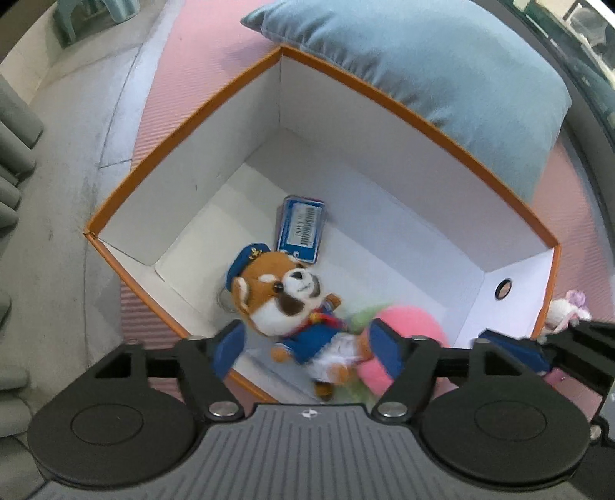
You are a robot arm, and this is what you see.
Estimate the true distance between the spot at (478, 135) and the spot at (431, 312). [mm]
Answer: 191 millimeters
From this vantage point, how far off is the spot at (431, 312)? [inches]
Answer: 10.4 inches
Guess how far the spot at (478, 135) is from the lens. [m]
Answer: 0.242 meters
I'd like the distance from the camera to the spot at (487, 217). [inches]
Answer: 8.5 inches
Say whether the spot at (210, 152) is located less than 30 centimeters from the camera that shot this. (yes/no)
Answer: Yes
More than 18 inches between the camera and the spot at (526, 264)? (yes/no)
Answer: No
